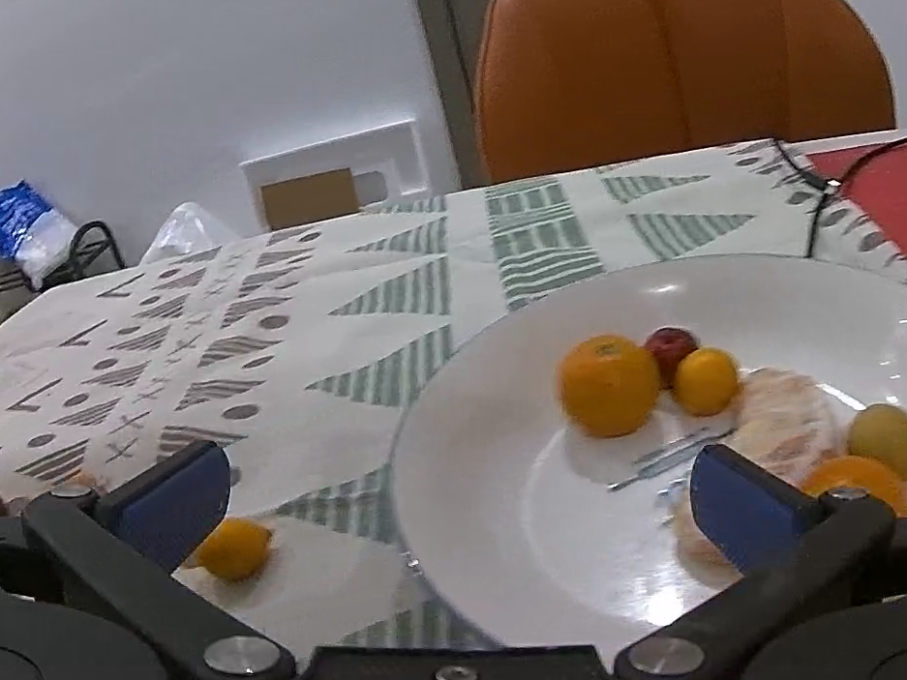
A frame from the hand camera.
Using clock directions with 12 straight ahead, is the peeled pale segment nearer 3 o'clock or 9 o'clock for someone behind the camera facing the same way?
3 o'clock
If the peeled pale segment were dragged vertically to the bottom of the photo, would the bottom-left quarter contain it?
no
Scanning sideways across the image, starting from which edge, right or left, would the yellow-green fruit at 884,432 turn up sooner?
right
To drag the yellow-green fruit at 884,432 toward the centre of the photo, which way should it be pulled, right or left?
left
